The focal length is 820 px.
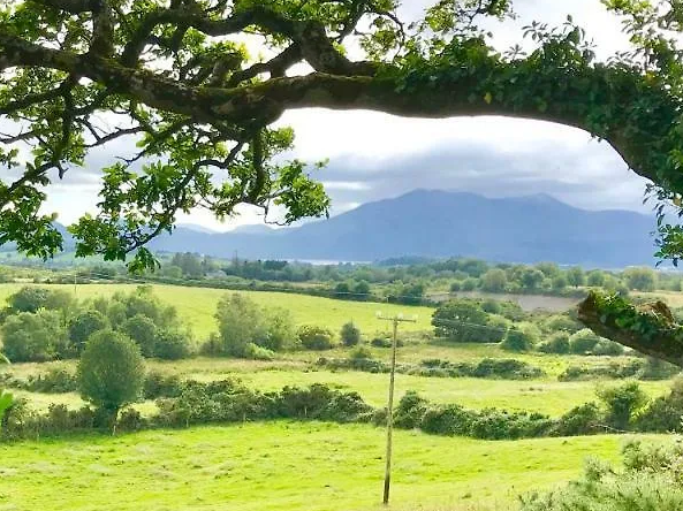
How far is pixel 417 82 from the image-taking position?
614 cm

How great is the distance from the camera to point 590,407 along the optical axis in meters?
44.9

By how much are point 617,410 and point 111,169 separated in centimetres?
3882

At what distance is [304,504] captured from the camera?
122ft

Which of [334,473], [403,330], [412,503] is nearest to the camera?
[412,503]

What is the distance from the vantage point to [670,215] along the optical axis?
5246 millimetres

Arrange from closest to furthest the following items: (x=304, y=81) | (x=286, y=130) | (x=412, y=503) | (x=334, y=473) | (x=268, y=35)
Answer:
(x=304, y=81) < (x=268, y=35) < (x=286, y=130) < (x=412, y=503) < (x=334, y=473)

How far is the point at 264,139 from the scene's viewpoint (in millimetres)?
8584

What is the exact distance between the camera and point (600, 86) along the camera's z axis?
5.66 m

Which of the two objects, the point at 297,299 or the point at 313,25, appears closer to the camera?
the point at 313,25

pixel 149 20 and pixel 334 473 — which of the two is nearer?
pixel 149 20

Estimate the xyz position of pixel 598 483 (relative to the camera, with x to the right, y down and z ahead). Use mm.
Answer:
(3580, 3251, 11912)

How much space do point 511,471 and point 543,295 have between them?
43.0 metres

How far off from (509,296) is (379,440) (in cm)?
2623

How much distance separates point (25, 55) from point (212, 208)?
2.71 metres

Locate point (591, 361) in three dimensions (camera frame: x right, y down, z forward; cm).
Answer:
(1753, 776, 6097)

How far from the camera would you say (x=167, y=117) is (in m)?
8.41

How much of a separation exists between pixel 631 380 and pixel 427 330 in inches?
855

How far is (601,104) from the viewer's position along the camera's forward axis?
5646 millimetres

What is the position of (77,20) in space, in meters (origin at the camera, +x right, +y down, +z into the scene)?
(-2.45, -2.17, 7.57)

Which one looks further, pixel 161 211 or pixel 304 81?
pixel 161 211

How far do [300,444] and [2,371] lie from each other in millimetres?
49814

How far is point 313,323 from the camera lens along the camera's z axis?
7060 centimetres
